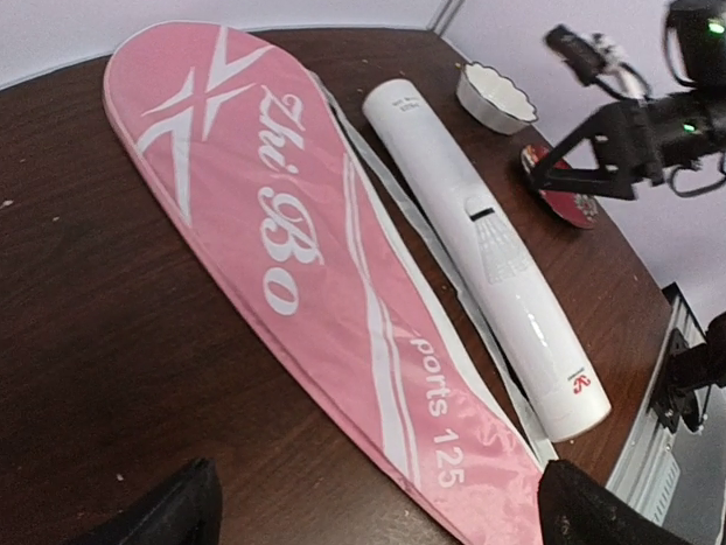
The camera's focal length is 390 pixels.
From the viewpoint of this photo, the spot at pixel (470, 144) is 502 millimetres away.
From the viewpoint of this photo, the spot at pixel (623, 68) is 226 millimetres away.
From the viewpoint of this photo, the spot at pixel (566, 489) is 75 millimetres away.
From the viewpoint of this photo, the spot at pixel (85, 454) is 186 millimetres away.
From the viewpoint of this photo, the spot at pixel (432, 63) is 597 millimetres away.
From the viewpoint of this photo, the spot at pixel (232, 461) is 222 millimetres away.
